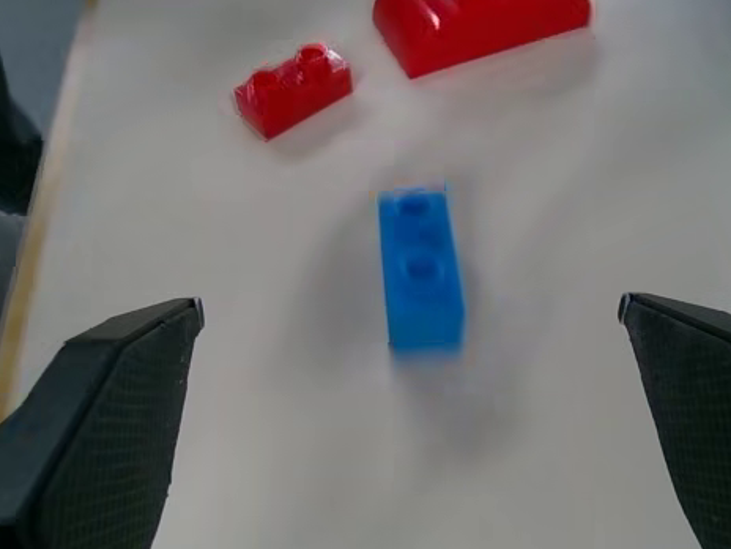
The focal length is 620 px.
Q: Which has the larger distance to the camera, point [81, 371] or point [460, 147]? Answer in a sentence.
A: Looking at point [81, 371] and point [460, 147], the one further back is point [460, 147].
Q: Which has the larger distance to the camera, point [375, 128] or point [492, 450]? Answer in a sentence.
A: Looking at point [375, 128] and point [492, 450], the one further back is point [375, 128].
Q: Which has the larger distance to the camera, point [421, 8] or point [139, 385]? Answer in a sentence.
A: Looking at point [421, 8] and point [139, 385], the one further back is point [421, 8].
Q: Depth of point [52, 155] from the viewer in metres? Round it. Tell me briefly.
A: The image puts point [52, 155] at a depth of 0.19 metres.
